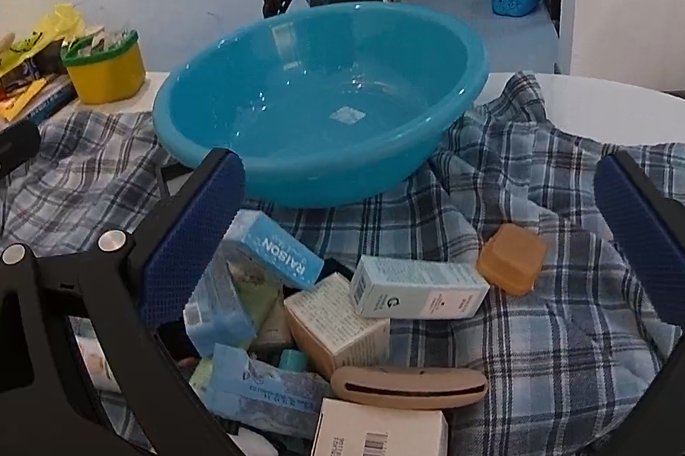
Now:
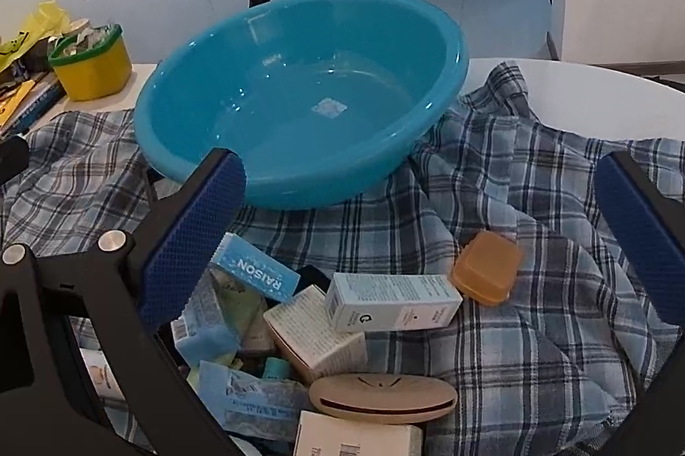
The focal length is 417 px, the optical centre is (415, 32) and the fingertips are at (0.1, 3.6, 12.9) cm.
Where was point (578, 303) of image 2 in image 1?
[602, 296]
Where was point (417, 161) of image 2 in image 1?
[437, 163]
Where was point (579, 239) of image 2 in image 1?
[601, 233]
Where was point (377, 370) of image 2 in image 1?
[400, 363]
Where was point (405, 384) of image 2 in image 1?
[432, 373]
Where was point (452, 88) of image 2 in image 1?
[470, 93]
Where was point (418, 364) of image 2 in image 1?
[442, 358]
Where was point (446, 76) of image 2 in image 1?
[465, 82]
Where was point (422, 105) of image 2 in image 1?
[440, 106]
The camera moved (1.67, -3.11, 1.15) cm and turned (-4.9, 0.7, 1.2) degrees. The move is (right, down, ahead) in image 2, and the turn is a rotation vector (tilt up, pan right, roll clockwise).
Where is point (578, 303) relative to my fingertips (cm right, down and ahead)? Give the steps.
Same point in image 1: (602, 296)
Lens distortion: too large to triangulate
Depth by eye ~ 23.4 cm
Right of the camera ~ 11.7 cm
Down from the camera ~ 19.4 cm
Offset = (right, down, depth) - fingertips = (11.7, 19.4, 23.4) - (0.1, 3.6, 12.9) = (11.6, 15.8, 10.5) cm
Between the fingers? no
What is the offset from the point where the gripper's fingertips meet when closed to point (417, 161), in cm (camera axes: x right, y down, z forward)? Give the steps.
Same point in image 1: (437, 163)
Lens distortion: small
Without the rotation = (437, 163) rotated by (4.9, -0.7, -1.2) degrees = (434, 124)
Parallax in y = 124 - 161 = -37 px
Pixels from centre = 124 - 32 = 92 px
Depth = (focal length * move down - pixels from centre * move ahead) / parallax = (417 * (-3.11) - 92 * 1.15) / (-37) = (-1296.87 - 105.8) / (-37) = -1402.67 / (-37) = 37.9 cm
Right of the camera ~ 0.2 cm
Down from the camera ~ 12.1 cm
Offset = (right, down, depth) - fingertips = (0.2, 12.1, 37.9) - (0.1, 3.6, 12.9) = (0.1, 8.5, 25.0) cm
Between the fingers? no
